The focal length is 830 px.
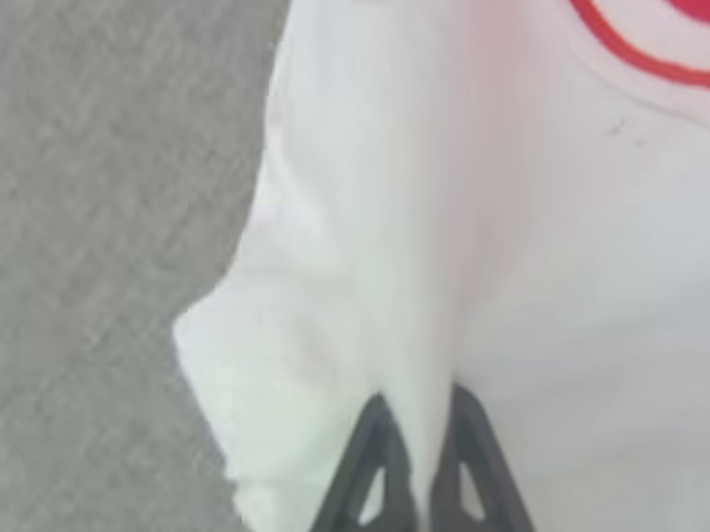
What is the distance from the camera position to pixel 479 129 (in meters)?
0.131

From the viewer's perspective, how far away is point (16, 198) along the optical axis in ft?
0.616

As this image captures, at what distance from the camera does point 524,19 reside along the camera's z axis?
0.139m

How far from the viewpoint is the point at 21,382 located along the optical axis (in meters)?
0.183

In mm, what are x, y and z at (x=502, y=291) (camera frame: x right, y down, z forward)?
(22, 4, 124)

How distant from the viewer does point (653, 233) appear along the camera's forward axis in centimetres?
12.7

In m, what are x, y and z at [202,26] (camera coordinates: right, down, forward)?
(-0.030, -0.048, 0.178)

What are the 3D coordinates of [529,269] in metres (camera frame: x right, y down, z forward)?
(0.027, 0.000, 0.125)

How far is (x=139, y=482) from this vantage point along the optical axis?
0.569ft

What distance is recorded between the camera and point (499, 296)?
0.124 m

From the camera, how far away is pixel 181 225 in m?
0.175

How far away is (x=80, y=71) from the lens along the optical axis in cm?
18.6

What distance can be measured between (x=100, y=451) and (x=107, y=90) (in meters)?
0.075

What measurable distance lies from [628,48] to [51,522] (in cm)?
14.8
